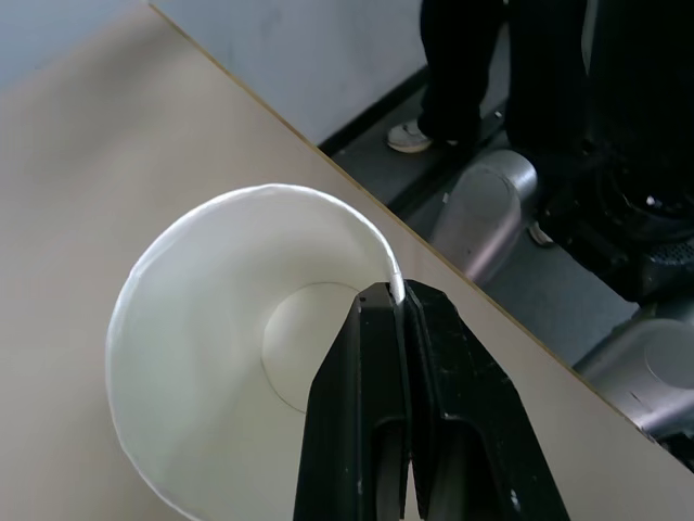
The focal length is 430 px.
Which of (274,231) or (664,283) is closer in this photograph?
(274,231)

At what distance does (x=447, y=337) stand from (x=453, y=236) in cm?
43.8

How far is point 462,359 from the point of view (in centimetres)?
6.7

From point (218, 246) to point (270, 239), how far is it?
0.61 inches

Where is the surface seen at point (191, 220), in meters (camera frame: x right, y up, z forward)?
(-0.035, 0.009, 0.096)

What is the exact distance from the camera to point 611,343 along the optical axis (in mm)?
445

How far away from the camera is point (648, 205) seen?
372 millimetres

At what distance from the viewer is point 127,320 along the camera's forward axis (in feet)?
0.313

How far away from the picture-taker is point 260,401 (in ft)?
0.467

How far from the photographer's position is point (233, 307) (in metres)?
0.138

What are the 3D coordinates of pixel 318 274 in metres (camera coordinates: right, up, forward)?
(-0.010, -0.004, 0.148)

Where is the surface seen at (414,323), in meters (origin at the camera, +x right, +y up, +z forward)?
(0.012, -0.011, 0.075)

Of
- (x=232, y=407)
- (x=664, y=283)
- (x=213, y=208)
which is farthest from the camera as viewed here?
(x=664, y=283)

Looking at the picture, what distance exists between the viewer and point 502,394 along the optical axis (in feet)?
0.205

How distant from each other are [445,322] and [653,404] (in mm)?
468

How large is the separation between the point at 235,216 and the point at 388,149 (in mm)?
1115

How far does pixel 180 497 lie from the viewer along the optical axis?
0.289ft

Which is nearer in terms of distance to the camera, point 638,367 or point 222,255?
point 222,255

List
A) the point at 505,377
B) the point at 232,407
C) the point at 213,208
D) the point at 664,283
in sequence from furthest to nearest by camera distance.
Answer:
the point at 664,283, the point at 232,407, the point at 213,208, the point at 505,377

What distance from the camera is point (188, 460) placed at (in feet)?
0.319

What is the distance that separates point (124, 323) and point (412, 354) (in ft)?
0.214

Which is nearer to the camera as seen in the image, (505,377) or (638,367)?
(505,377)
